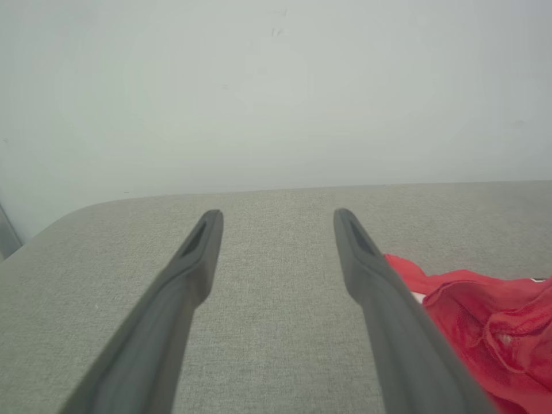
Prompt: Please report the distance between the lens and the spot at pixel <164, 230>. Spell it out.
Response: Sixteen inches

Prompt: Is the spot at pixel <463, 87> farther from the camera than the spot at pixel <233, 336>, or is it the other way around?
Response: The spot at pixel <463, 87>

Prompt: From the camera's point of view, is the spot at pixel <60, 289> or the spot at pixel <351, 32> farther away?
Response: The spot at pixel <351, 32>

